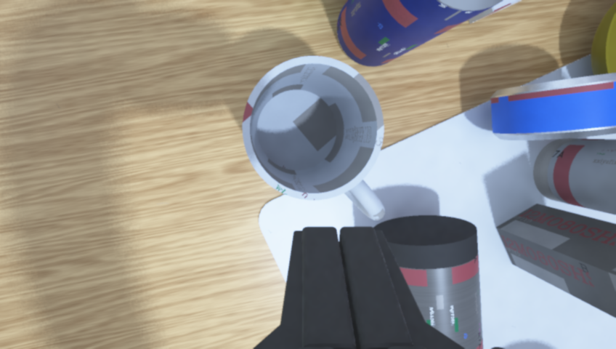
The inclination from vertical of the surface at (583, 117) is 60 degrees.
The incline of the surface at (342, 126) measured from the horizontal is 86 degrees.
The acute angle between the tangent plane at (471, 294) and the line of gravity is 63 degrees.
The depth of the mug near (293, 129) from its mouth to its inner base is 8 centimetres.
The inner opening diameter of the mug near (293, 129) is 7 centimetres.
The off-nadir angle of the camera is 10 degrees.
